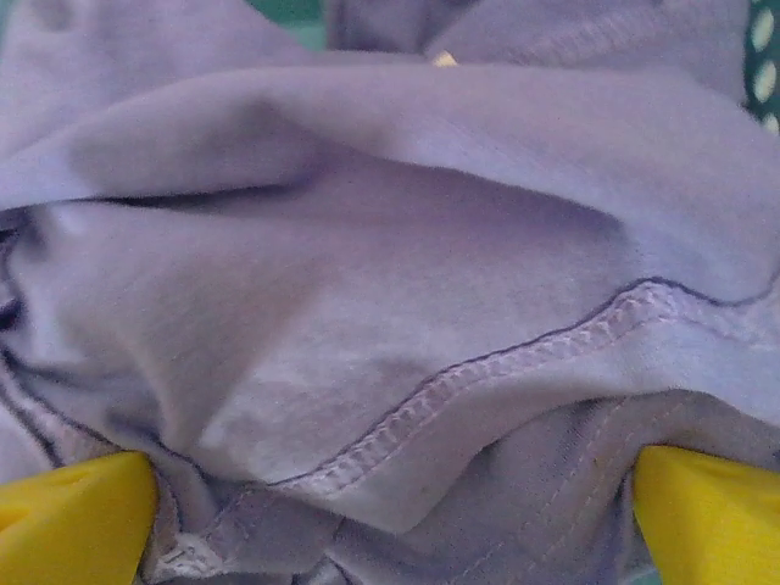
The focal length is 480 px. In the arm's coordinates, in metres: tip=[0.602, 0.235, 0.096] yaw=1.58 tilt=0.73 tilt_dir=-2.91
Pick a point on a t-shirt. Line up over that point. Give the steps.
T-shirt: pixel (366, 305)
Spot straight below the gripper: (392, 474)
Gap right in the picture ≈ 0.000 m
Gap up in the picture ≈ 0.029 m
Picture right, in the arm's axes = (cos(yaw), sin(yaw)) = (cos(1.58), sin(1.58)) = (-0.009, 1.000)
Picture up, in the arm's axes = (-sin(yaw), cos(yaw)) = (-1.000, -0.009)
Move = gap right · picture right + gap up · picture up = 0.000 · (-0.009, 1.000) + 0.029 · (-1.000, -0.009) = (-0.029, 0.000) m
Target = tip + move = (0.602, 0.235) + (-0.029, 0.000) = (0.573, 0.235) m
Length of the move = √((-0.029)² + 0.000²) = 0.029 m
Lined up already (within 0.02 m)? 0.029 ≥ 0.02, so no
